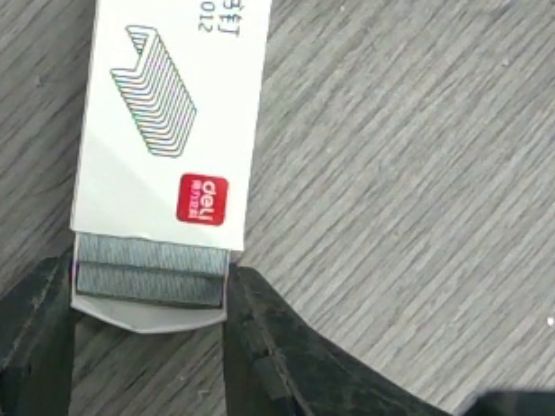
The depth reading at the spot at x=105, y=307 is 135 mm.
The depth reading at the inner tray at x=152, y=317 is 136 mm.
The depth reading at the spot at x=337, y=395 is 86 mm.
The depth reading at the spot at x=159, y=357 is 153 mm.
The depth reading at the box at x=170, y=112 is 134 mm.
